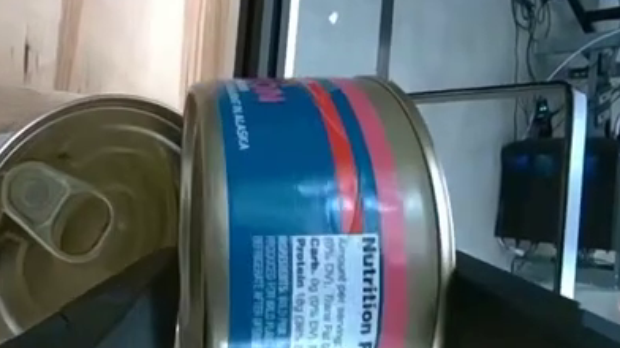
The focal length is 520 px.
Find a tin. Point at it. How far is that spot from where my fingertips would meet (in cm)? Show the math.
Where the fingertips would meet: pixel (308, 269), depth ≈ 10.9 cm
Tin: pixel (317, 233), depth ≈ 8.7 cm
Forward = object depth − fingertip depth = 8.7 − 10.9 = -2.2 cm
Right of the fingertips ≈ -0.1 cm
Down from the fingertips ≈ -1.0 cm
Distance = √(forward² + right² + down²) = √((-2.2)² + (-0.1)² + (-1.0)²) = 2.4 cm
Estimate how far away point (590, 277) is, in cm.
237.8
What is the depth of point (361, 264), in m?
0.088
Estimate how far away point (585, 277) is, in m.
2.400
